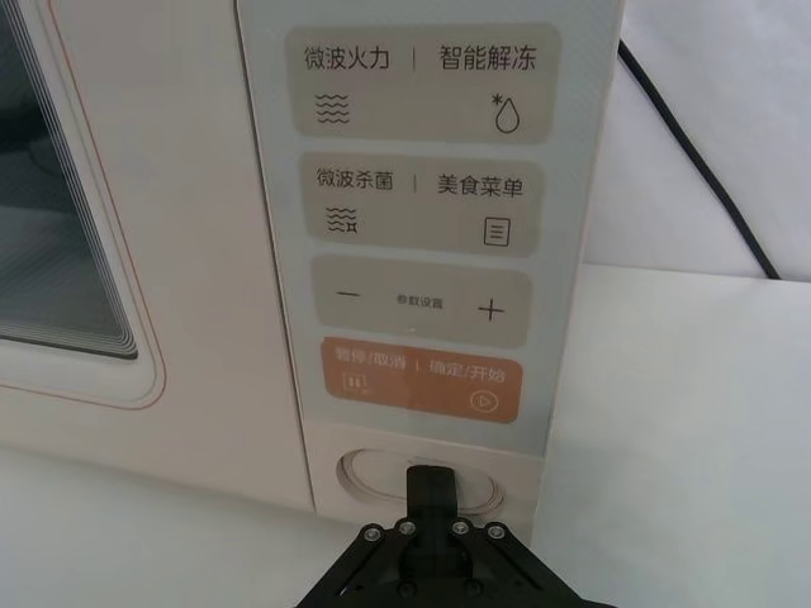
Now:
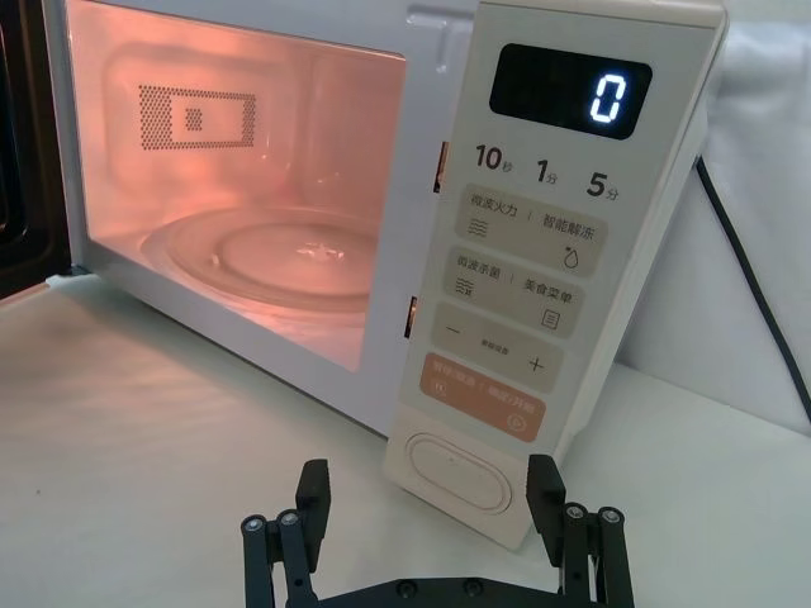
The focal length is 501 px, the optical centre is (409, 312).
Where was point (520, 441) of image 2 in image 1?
[496, 424]
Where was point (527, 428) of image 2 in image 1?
[502, 405]
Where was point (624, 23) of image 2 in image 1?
out of view
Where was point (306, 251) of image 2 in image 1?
hidden
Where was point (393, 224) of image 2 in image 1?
[193, 150]
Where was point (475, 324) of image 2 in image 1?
[379, 275]
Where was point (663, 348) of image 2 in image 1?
[595, 230]
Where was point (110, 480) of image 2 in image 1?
out of view
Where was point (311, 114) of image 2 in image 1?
hidden
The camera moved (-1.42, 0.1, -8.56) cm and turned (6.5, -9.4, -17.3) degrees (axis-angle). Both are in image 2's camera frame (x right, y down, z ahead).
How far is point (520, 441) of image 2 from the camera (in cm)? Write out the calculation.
In image 1: (496, 424)
Lens distortion: small
Without the rotation = (496, 424) rotated by (-6.5, 9.4, 17.3) degrees = (538, 526)
Disparity in y = 526 - 441 = 85 px
Pixels from centre = 526 - 312 = 214 px
Depth = (focal length · move down - pixels from centre · move ahead) / disparity = (501 · 0.1 - 214 · (-8.56)) / 85 = (50.1 - (-1831.84)) / 85 = 1881.94 / 85 = 22.1 cm
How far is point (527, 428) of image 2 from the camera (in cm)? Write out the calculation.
In image 1: (502, 405)
Lens distortion: small
Without the rotation = (502, 405) rotated by (-6.5, 9.4, 17.3) degrees = (550, 508)
Disparity in y = 508 - 428 = 80 px
Pixels from centre = 508 - 312 = 196 px
Depth = (focal length · move down - pixels from centre · move ahead) / disparity = (501 · 0.1 - 196 · (-8.56)) / 80 = (50.1 - (-1677.76)) / 80 = 1727.86 / 80 = 21.6 cm
